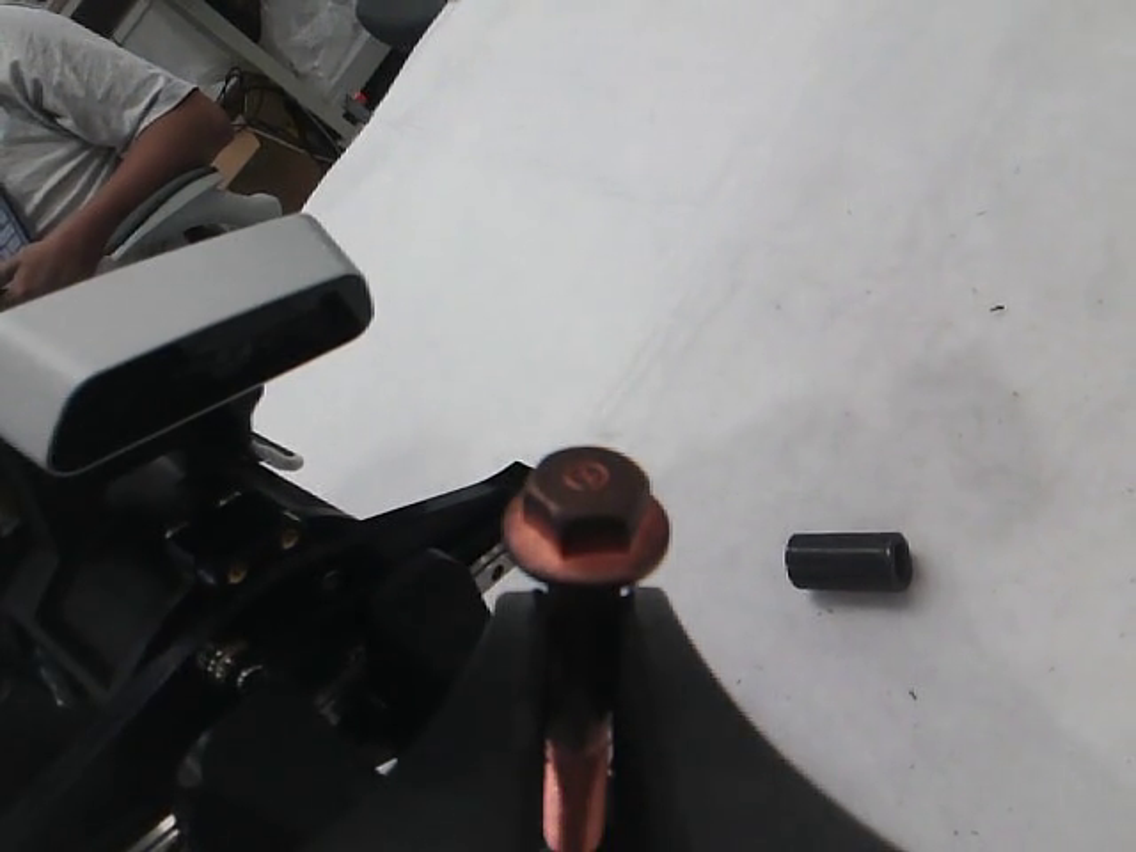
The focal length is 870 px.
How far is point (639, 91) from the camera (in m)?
0.460
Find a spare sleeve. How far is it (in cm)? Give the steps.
Position in the image: (851, 563)
Opposite edges: (785, 562), (913, 562)
Span in pixels = 913 − 785 = 128 px
Real span ≈ 3.7 cm
Distance = focal length × real span ÷ span in pixels = 870 × 3.7 ÷ 128 = 25.1 cm
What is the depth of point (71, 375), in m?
0.134
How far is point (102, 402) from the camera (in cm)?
13.9
